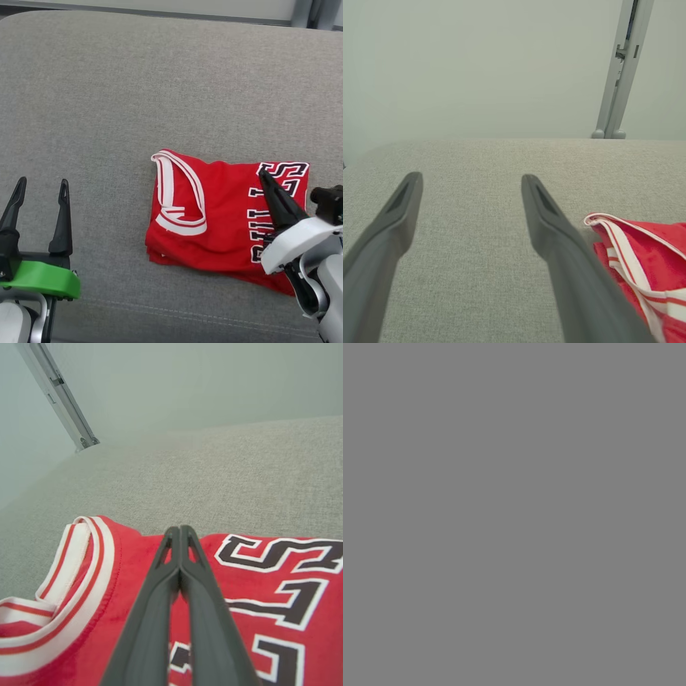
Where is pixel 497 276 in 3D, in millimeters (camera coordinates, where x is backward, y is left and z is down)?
(-237, 17, 99)

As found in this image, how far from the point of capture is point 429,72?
0.754m

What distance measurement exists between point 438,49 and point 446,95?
142 millimetres

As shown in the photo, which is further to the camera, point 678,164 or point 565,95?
point 565,95

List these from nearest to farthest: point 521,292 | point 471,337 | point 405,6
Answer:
point 471,337, point 521,292, point 405,6

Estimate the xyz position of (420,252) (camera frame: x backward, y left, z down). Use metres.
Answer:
(-0.250, 0.098, 0.086)

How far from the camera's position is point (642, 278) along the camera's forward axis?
21.7 centimetres

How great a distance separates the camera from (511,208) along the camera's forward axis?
314 millimetres

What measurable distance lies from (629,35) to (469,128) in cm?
54.4

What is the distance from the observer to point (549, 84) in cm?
81.2

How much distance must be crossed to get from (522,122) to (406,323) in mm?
747

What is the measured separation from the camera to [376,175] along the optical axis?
37.4 cm

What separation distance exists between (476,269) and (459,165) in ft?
0.636

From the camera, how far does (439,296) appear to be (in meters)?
0.215

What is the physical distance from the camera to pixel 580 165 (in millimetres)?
413

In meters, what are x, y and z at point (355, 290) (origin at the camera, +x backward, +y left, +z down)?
(-0.053, 0.037, 0.029)

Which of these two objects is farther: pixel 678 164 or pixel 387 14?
pixel 387 14

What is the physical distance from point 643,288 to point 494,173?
0.756 feet

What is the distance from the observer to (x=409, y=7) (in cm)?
65.3

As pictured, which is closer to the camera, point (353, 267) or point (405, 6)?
point (353, 267)

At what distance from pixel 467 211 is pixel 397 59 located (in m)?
0.655

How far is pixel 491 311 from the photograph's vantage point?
21.1 centimetres

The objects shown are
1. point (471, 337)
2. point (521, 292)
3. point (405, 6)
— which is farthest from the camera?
point (405, 6)
